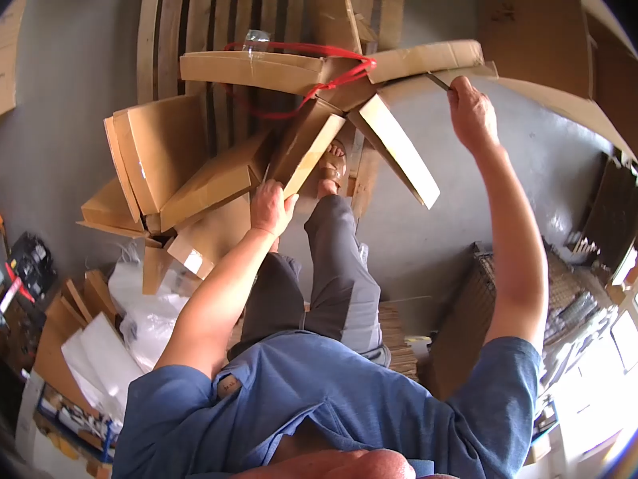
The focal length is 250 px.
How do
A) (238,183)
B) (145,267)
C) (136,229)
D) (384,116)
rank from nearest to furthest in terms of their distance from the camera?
(384,116), (238,183), (136,229), (145,267)

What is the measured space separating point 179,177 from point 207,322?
603 mm

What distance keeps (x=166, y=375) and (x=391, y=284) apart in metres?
1.497

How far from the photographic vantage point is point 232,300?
1.265 feet

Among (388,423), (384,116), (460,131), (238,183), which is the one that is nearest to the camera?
(388,423)

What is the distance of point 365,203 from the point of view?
1.103 m

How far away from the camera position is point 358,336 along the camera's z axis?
0.503 m

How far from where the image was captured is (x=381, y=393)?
0.244m

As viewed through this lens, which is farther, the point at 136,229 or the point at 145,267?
the point at 145,267

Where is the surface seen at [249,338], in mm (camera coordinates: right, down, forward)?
(-179, 259, 582)

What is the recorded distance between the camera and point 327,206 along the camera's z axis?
0.671 meters

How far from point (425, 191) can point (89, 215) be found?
3.384 ft

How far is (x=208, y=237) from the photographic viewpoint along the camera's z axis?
27.63 inches

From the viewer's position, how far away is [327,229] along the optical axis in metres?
0.600

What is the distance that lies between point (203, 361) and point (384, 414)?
9.01 inches

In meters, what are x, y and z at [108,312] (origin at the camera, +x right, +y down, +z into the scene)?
(-1.457, 0.525, 1.183)

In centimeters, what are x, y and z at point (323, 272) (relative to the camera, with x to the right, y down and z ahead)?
(1.0, 7.7, 56.9)

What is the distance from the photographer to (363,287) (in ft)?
1.762

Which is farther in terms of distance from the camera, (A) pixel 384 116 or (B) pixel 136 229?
(B) pixel 136 229

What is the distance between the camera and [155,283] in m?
0.726

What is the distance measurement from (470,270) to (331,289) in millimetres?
1314

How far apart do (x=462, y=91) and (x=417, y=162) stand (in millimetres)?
229

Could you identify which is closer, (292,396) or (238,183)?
(292,396)
